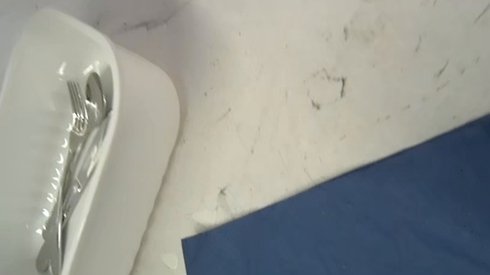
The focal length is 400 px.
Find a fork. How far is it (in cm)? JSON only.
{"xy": [51, 255], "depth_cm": 37.9}
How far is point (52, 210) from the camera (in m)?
0.393
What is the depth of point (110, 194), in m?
0.250
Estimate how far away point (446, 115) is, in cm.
18.3
